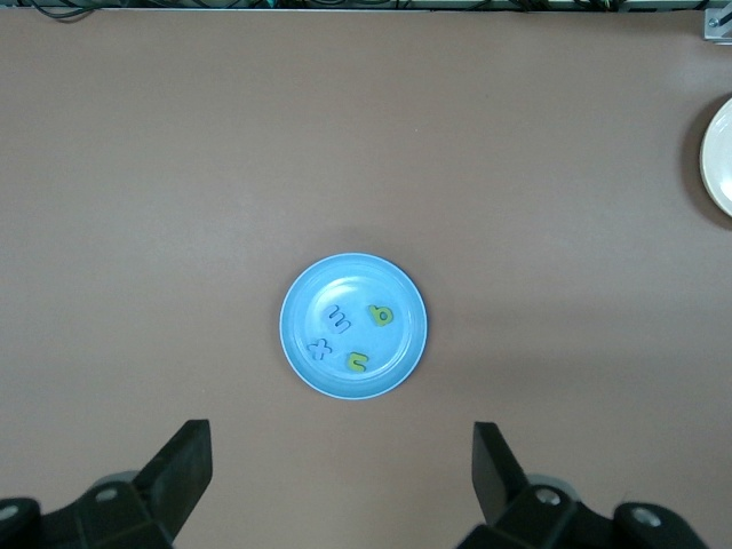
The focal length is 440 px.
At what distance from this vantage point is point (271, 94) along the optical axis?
62.0 cm

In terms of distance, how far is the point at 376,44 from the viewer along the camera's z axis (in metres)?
0.618

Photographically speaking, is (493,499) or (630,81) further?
(630,81)

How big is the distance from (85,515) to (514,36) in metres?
0.704

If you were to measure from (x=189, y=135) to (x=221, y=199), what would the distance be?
0.331 feet

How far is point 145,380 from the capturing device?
0.629 meters

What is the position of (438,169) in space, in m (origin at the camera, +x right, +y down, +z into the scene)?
(0.097, -0.154, 0.622)

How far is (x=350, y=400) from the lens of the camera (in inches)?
24.74

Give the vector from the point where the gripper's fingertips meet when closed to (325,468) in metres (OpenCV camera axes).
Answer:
(-0.053, 0.207, 0.466)

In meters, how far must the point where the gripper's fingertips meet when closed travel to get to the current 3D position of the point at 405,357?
0.454

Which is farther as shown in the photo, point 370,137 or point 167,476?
point 370,137

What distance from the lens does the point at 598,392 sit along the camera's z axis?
62.7cm

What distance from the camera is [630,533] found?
9.1 centimetres

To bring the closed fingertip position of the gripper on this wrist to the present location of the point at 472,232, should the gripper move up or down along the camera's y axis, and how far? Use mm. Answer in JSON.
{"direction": "up", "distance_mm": 128}

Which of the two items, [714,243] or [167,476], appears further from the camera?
[714,243]

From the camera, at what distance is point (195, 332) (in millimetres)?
627

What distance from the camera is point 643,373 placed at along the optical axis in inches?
24.68

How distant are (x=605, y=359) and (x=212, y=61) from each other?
0.698m

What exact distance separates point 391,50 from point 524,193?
0.274m

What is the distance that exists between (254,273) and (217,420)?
21.6 centimetres

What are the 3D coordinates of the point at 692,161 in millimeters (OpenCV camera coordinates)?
(456, -166, 621)

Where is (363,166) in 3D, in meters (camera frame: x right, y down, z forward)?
(-0.009, -0.158, 0.622)

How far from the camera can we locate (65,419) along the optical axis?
63.1cm

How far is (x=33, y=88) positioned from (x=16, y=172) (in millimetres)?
120

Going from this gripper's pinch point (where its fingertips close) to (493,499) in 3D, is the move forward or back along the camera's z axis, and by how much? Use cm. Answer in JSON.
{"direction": "back", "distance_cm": 3.9}
